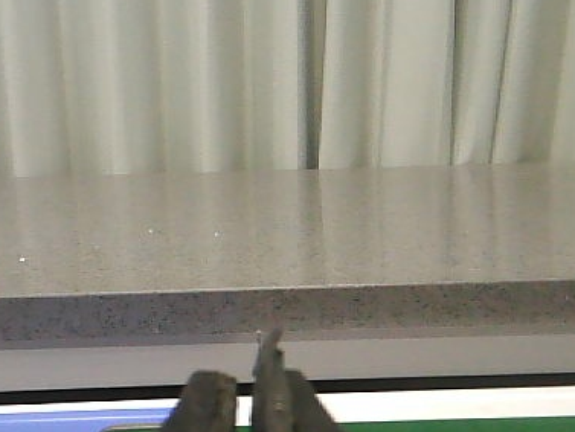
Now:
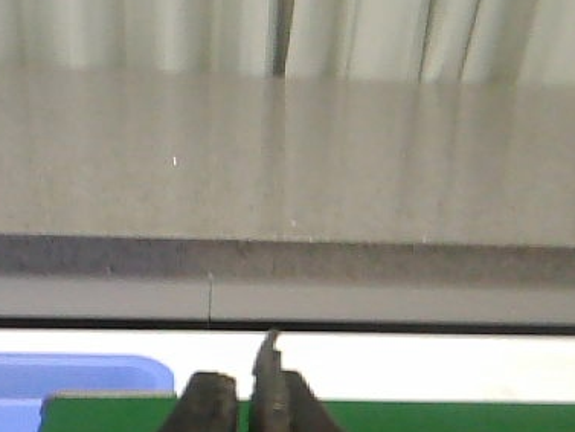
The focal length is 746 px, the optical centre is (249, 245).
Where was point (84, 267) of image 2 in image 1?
[133, 328]
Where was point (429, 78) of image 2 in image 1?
[460, 162]
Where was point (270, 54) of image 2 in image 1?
[303, 153]
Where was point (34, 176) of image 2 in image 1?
[81, 253]
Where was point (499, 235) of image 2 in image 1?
[550, 274]
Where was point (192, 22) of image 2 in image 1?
[226, 123]
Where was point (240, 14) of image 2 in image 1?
[271, 113]
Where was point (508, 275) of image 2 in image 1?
[565, 313]
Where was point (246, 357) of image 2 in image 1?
hidden
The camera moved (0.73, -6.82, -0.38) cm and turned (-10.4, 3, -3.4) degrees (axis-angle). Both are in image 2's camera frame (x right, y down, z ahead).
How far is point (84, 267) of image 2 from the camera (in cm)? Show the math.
Match in image 1: (133, 328)
Lens distortion: small
Corrected for the turn = (133, 328) rotated by (10.4, -3, 3.4) degrees = (92, 184)
Shift in y = 184 - 267 = -83 px
Pixels from centre = 184 - 245 = -61 px
Depth = (focal length · move down - pixels from centre · move ahead) / shift = (746 · (-6.82) - (-61) · (-0.38)) / (-83) = (-5087.72 - 23.18) / (-83) = -5110.9 / (-83) = 61.6 cm
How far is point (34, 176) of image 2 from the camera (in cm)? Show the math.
Match in image 1: (81, 253)
Lens distortion: small
Corrected for the turn = (81, 253) rotated by (10.4, -3, 3.4) degrees = (40, 104)
Shift in y = 104 - 176 = -72 px
Pixels from centre = 104 - 245 = -141 px
Depth = (focal length · move down - pixels from centre · move ahead) / shift = (746 · (-6.82) - (-141) · (-0.38)) / (-72) = (-5087.72 - 53.58) / (-72) = -5141.3 / (-72) = 71.4 cm
